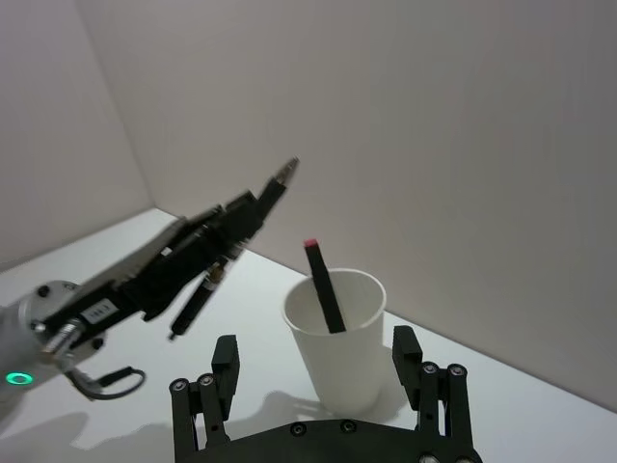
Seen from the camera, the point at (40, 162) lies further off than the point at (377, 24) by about 0.417 metres.
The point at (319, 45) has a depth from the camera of 0.356 metres.
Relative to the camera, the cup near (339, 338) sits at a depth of 0.281 metres.
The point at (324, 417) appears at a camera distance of 0.348 metres.
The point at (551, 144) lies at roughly 0.248 metres from the camera.
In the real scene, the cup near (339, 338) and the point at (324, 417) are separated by 0.114 metres, point to point.
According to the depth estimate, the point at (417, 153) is 0.328 metres from the camera.
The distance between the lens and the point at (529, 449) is 0.289 metres.
